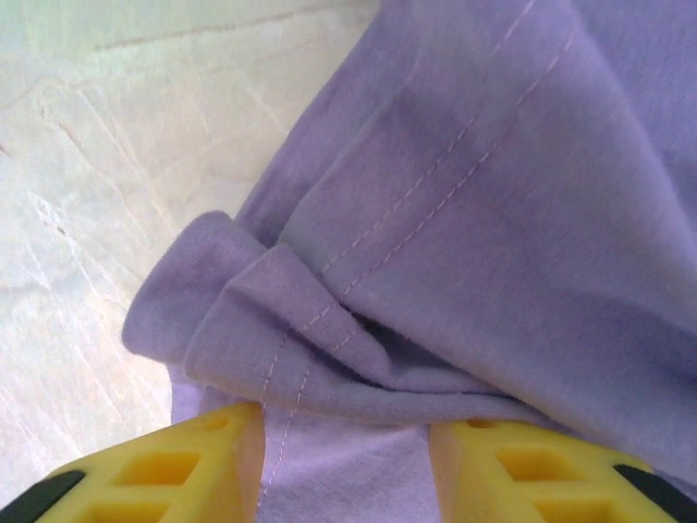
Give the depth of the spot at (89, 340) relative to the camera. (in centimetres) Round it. Its depth is about 12 centimetres.
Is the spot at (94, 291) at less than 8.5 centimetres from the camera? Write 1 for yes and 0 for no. 0
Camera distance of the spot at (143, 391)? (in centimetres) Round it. That's 12 centimetres.
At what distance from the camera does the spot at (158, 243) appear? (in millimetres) It's roughly 106 millimetres from the lens.
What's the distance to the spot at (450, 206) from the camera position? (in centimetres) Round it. Its depth is about 8 centimetres.
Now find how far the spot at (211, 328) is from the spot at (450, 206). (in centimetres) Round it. About 5 centimetres apart.
